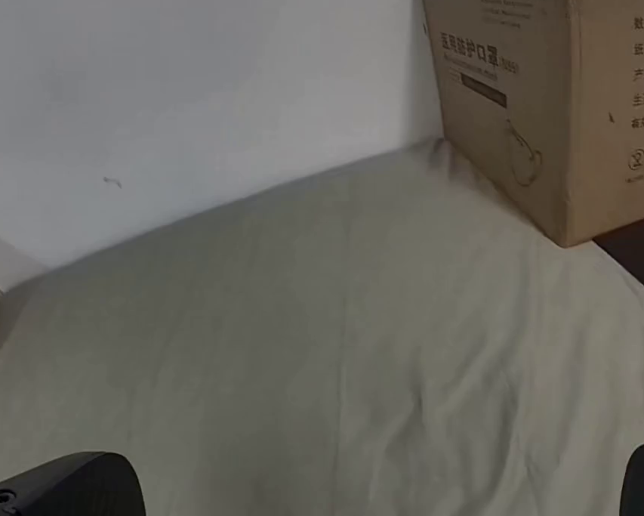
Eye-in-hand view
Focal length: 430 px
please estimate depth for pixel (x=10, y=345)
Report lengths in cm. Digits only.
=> 91.0
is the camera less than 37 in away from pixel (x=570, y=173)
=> Yes
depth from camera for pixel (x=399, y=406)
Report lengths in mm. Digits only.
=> 521
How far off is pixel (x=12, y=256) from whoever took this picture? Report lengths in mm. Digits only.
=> 1160
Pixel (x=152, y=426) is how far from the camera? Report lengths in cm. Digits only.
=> 60.0
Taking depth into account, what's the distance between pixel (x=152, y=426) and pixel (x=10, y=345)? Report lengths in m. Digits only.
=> 0.621
